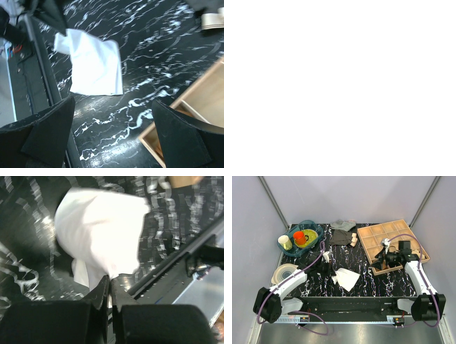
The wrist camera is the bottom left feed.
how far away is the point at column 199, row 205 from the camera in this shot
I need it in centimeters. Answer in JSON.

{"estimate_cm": 40.8}

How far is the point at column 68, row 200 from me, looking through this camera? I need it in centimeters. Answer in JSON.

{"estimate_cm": 19.1}

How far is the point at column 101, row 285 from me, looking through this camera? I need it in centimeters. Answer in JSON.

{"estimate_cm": 11.0}

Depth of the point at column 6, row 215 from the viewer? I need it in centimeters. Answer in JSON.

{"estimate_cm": 16.1}

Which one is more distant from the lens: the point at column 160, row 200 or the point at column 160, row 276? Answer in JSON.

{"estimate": "point at column 160, row 276"}

